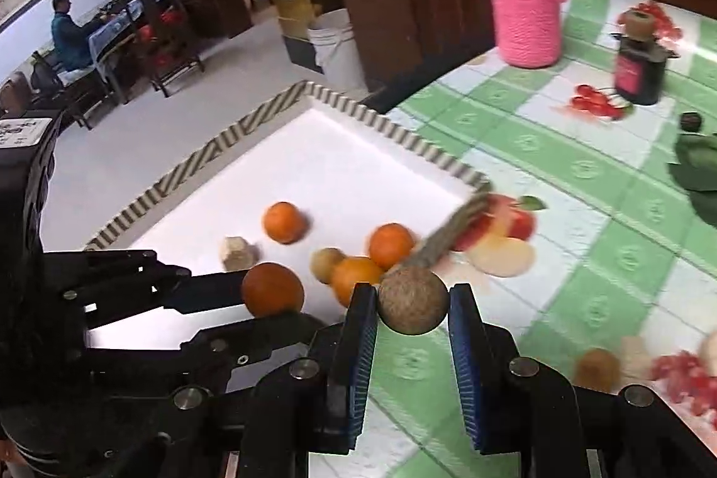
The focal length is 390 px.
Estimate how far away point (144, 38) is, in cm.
224.8
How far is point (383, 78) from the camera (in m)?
1.752
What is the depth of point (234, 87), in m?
2.309
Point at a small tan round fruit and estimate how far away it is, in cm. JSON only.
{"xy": [324, 260], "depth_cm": 24.3}
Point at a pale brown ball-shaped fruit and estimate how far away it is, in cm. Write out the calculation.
Location: (411, 294)
Endpoints: (413, 266), (413, 334)
Size in pixels = 334 - 266 = 68 px
Real size: about 2.1 cm
Distance from the camera = focal length * real size / size in pixels = 390 * 2.1 / 68 = 12.0 cm
